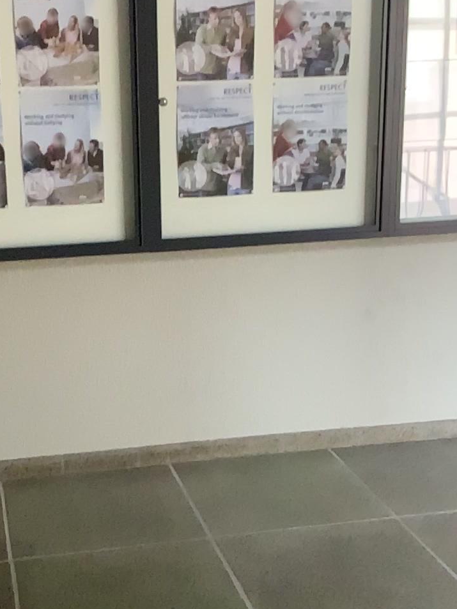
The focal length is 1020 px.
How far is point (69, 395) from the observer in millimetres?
3975

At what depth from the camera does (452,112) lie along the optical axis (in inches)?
162

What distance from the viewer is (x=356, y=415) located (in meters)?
4.33

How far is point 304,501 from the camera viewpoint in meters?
3.77

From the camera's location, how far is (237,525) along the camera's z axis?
358 cm

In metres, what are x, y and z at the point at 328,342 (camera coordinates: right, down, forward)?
(0.41, 0.16, 4.22)

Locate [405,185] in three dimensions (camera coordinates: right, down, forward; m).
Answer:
(0.69, -0.47, 4.10)

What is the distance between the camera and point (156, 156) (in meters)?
3.84

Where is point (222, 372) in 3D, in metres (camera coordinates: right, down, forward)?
(-0.02, 0.27, 4.13)

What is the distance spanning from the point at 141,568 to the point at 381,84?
2.01 meters

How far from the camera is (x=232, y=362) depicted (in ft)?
13.5

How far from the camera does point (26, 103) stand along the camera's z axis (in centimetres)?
365

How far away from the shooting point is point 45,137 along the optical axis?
371 centimetres
